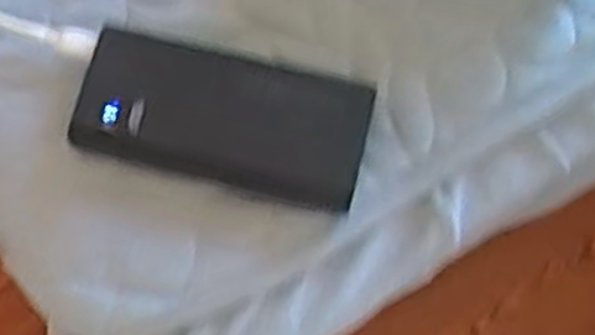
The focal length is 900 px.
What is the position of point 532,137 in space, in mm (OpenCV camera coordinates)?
(119, -16, 469)

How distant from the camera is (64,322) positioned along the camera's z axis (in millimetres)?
449

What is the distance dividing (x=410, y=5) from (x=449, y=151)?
0.263ft

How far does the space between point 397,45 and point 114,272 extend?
0.185m

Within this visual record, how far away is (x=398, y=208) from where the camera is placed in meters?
0.455

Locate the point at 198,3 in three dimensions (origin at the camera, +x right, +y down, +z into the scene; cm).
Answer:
(-5.3, -8.8, 47.4)

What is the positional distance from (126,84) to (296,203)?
10.1cm

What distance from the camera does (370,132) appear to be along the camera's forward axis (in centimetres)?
44.5

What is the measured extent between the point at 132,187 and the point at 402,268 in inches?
5.54

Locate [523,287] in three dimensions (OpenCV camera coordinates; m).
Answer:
(0.220, 0.116, 0.910)

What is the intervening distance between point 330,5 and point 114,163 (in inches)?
5.59

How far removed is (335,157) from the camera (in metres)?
0.439

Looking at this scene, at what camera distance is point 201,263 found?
17.08 inches

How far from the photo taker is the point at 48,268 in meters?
0.441

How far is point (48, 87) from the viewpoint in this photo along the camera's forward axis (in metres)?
0.454

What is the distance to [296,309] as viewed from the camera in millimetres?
442

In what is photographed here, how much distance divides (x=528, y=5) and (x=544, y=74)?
3.7 centimetres

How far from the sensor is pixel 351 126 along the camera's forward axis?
439mm
